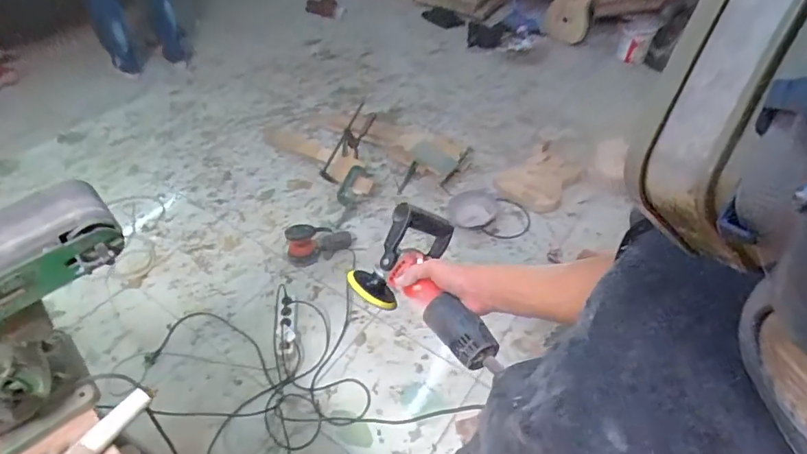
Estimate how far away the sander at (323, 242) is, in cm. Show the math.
Edge pixels: (287, 247), (353, 238)
Actual span ≈ 23.9 cm
Span in the image = √((353 − 287)² + (247 − 238)²) = 67 px
Focal length ≈ 480 px
Distance = focal length × actual span / span in the image = 480 × 23.9 / 67 = 171.2 cm
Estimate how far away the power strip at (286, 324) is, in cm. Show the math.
Edge pixels: (284, 294), (287, 355)
Actual span ≈ 20.1 cm
Span in the image = √((287 − 284)² + (355 − 294)²) = 61 px
Distance = focal length × actual span / span in the image = 480 × 20.1 / 61 = 158.2 cm
